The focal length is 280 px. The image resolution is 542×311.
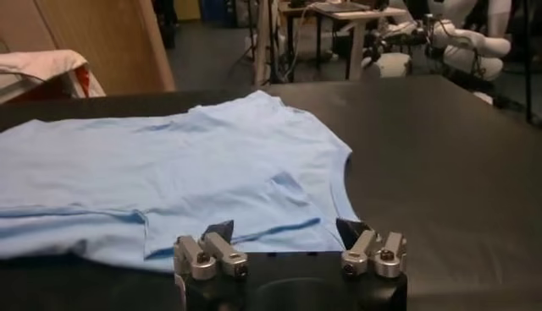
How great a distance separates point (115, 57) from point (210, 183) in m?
1.81

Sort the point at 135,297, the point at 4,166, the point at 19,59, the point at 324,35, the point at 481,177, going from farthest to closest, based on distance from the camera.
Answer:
the point at 324,35, the point at 19,59, the point at 4,166, the point at 481,177, the point at 135,297

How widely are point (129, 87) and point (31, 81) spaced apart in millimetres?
1008

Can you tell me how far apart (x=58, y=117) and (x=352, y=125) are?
565mm

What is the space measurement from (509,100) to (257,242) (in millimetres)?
2741

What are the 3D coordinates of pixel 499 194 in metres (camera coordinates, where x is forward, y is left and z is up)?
(0.305, -0.251, -0.038)

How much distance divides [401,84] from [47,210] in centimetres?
62.8

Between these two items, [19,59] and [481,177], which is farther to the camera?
[19,59]

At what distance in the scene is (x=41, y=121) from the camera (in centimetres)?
54.0

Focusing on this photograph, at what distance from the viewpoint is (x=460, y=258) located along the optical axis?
0.806ft

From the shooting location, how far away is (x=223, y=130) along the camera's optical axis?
1.508 ft

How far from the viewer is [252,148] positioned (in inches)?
16.15

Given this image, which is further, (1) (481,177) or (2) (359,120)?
(2) (359,120)

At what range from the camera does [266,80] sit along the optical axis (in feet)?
8.45

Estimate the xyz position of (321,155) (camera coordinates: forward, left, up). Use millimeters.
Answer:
(384, -67, 7)

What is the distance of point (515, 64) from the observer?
9.342 feet

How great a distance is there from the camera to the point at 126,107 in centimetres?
56.4

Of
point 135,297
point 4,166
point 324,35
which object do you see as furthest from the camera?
point 324,35

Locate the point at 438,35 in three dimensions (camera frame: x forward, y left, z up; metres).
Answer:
(1.242, -0.745, 0.565)

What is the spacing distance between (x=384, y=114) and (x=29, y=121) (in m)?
0.67

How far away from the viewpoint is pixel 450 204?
0.30 m

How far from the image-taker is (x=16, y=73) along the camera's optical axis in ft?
2.83

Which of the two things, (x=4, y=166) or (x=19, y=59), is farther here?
(x=19, y=59)
